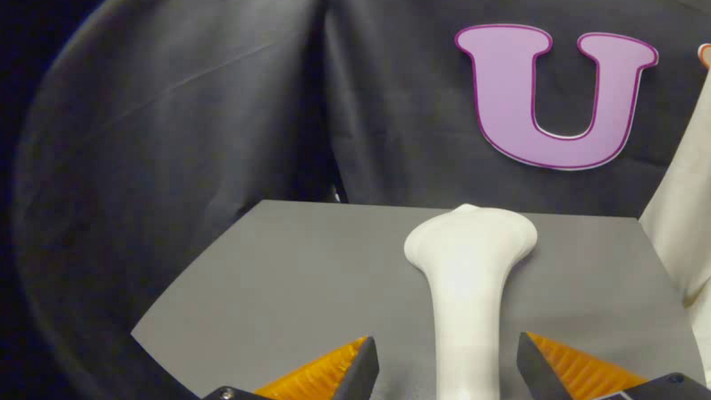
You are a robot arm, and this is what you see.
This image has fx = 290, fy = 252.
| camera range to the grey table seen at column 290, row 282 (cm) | 25.6 |
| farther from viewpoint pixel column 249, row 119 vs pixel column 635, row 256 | pixel column 249, row 119 |
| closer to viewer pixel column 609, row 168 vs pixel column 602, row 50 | pixel column 602, row 50 |
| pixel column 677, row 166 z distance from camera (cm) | 13.3 |
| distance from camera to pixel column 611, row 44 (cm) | 25.3 |
